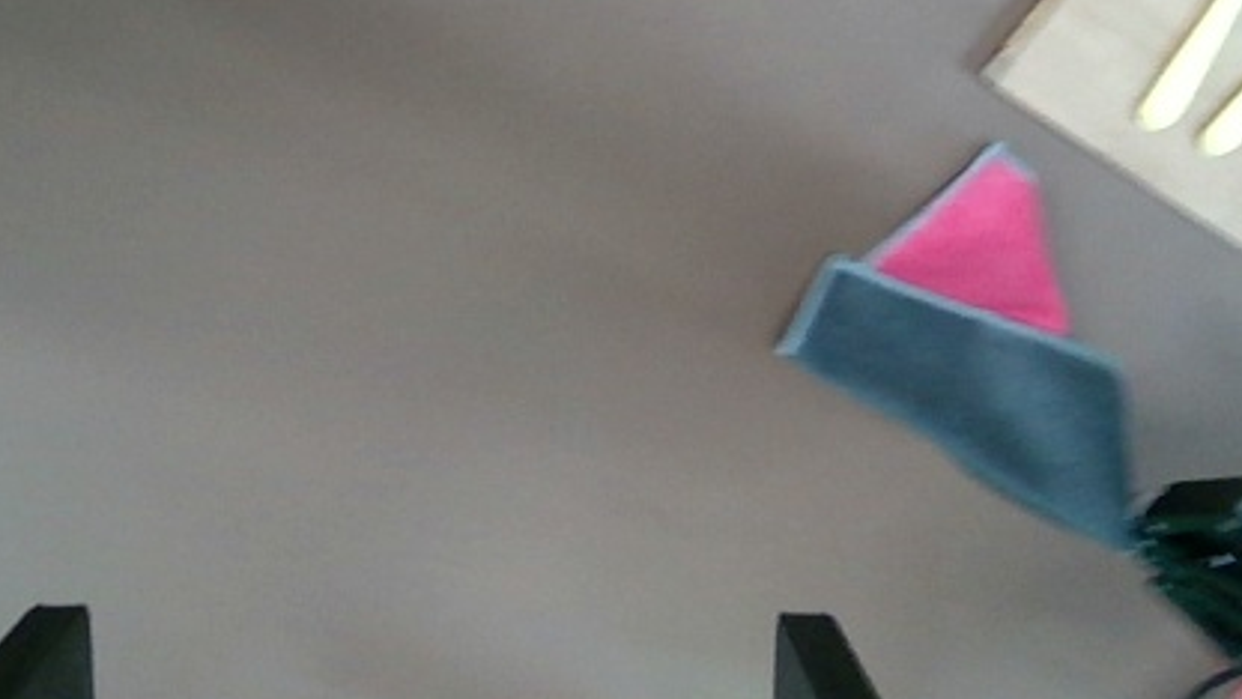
- What's the actual width across the grey cloth? In inches, please. Tell me briefly.
- I'd say 3.5 inches.
